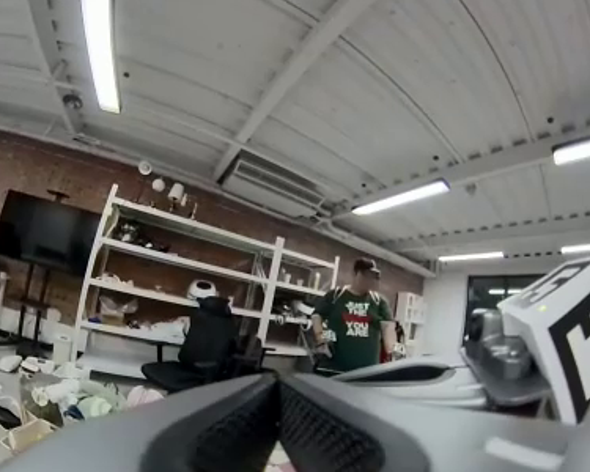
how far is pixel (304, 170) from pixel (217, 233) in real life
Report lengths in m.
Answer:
1.31
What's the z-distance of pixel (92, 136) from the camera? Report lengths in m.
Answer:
2.44
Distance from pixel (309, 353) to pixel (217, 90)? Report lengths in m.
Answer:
3.16
